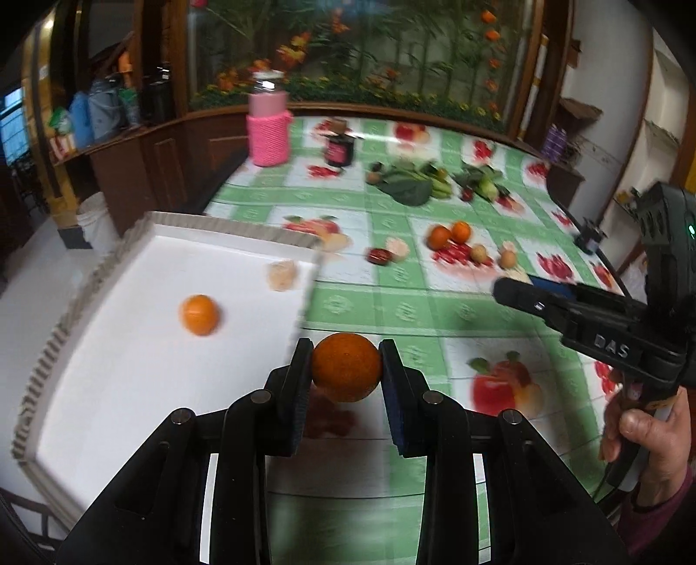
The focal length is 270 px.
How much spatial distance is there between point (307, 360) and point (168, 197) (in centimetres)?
155.3

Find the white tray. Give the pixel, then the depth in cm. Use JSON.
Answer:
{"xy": [131, 370], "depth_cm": 16.7}

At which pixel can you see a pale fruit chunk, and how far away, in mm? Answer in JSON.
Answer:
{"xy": [281, 274], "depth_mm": 250}

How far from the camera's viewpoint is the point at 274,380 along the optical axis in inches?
3.60

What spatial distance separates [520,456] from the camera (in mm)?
47

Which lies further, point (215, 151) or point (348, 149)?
point (215, 151)

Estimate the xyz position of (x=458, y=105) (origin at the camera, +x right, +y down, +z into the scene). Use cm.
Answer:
(61.0, -96.2, 111.6)

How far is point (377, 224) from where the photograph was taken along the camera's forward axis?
355mm

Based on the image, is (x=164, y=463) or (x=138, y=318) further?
(x=138, y=318)

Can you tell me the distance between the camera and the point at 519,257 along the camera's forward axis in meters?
0.35

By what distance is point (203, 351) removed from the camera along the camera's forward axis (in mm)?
197

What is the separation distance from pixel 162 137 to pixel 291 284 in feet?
4.37

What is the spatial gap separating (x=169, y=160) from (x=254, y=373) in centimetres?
141.6

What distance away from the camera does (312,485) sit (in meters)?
0.14

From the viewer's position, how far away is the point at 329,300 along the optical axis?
26.1cm

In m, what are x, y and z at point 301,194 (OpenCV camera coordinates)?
(-0.067, -0.139, 0.396)

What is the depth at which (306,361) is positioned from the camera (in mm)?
103

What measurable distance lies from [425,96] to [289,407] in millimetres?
1490

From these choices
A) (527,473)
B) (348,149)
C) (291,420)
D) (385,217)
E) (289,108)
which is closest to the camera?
(527,473)
